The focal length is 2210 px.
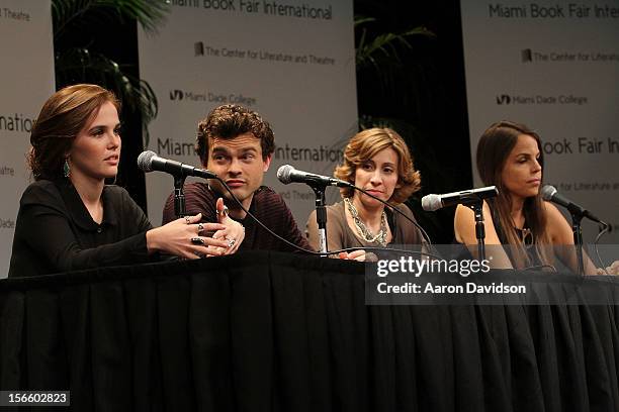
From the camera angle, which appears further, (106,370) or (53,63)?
(53,63)

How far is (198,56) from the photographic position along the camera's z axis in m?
11.3

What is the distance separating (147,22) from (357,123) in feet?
5.57

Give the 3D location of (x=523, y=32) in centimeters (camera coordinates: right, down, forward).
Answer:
(123, -100, 1275)

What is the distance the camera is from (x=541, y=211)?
8.91 m

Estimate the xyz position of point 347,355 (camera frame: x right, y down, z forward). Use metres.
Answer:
(0.09, 0.36, 5.25)

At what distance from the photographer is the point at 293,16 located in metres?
12.0

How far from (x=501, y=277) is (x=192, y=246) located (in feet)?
2.89

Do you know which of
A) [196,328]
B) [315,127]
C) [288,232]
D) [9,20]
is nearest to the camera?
[196,328]

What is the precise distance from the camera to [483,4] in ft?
41.8

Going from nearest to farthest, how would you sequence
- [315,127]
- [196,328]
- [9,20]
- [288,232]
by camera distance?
[196,328] → [288,232] → [9,20] → [315,127]

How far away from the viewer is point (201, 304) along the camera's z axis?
5.08 metres

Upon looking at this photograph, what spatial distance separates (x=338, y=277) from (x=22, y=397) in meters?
0.81

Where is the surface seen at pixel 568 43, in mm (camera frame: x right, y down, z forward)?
(1503, -940, 12812)

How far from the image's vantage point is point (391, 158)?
28.8 ft

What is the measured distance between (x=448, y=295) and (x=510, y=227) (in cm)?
290

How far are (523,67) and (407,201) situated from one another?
116cm

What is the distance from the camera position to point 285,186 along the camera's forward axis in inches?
455

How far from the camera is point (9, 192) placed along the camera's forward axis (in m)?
9.58

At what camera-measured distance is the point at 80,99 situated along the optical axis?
650cm

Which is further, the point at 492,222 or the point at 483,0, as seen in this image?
the point at 483,0

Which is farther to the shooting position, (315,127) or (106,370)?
(315,127)

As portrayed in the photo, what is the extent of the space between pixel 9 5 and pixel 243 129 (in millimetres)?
2919
